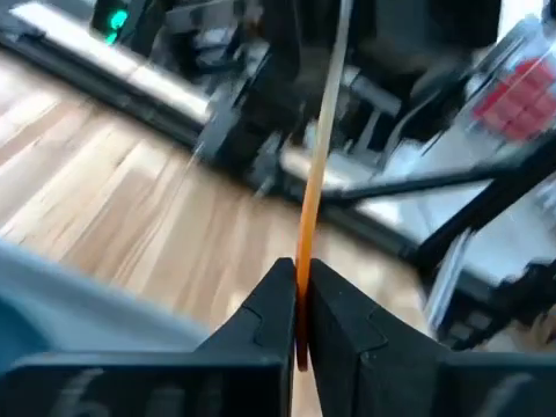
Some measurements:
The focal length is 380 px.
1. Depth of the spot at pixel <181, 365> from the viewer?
Maybe 3.4 cm.
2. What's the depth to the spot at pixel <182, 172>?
Its depth is about 51.1 cm.
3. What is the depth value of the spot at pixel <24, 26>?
Roughly 51.5 cm from the viewpoint.
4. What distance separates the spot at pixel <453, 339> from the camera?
74.7 cm from the camera.
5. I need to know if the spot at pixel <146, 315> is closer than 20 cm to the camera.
No
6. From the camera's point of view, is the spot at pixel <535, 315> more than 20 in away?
Yes
